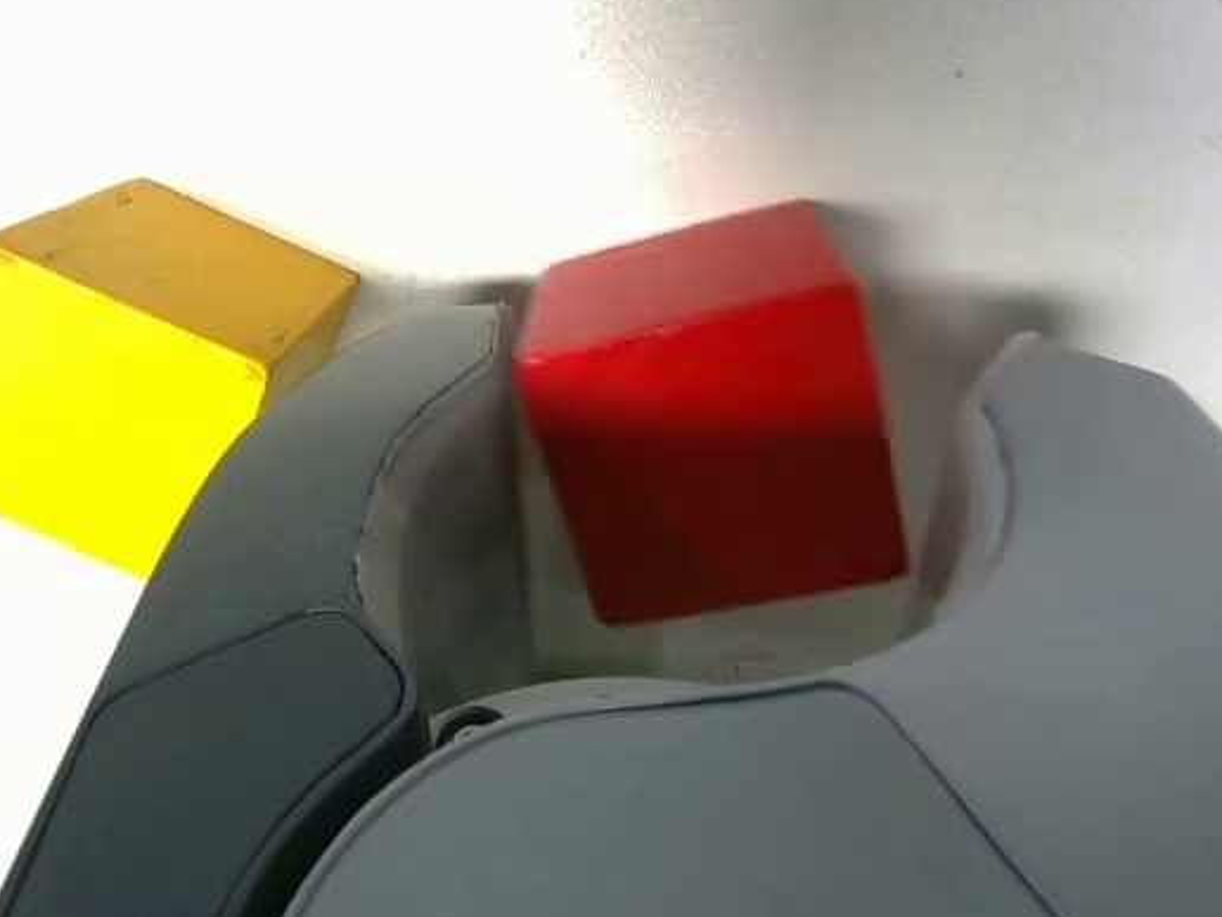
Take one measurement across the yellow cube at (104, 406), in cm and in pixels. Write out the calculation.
Physical size ≈ 5.4 cm
Edge pixels: (46, 535), (196, 203)
Apparent size = sqrt((196 - 46)^2 + (535 - 203)^2) = 364 px
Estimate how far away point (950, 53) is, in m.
0.124
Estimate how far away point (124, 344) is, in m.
0.116
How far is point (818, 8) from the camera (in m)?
0.124
